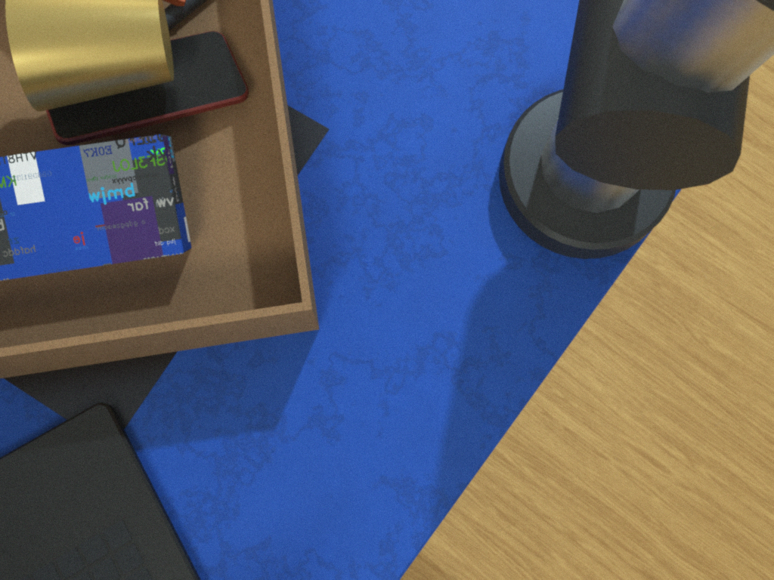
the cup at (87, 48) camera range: 22.4 inches.
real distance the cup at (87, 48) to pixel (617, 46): 14.3 inches.
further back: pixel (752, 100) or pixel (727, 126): Pixel (752, 100).
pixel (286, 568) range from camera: 23.5 inches.
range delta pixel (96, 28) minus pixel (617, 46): 4.6 inches.
